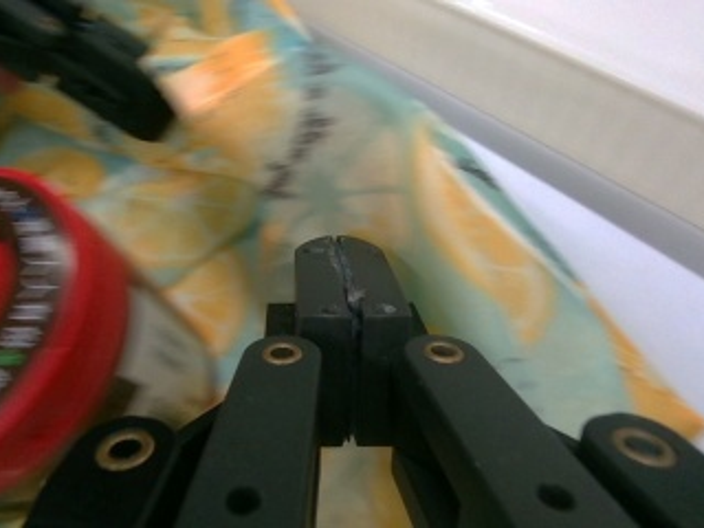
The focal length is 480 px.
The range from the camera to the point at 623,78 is fourteen centimetres.
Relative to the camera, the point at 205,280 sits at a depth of fifteen centimetres.
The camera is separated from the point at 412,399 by seven centimetres.
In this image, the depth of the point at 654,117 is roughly fourteen centimetres.
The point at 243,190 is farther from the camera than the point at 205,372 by three centimetres.
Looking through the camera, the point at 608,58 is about nineteen centimetres away.
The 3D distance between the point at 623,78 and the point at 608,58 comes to seven centimetres.
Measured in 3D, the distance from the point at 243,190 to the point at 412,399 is eleven centimetres.
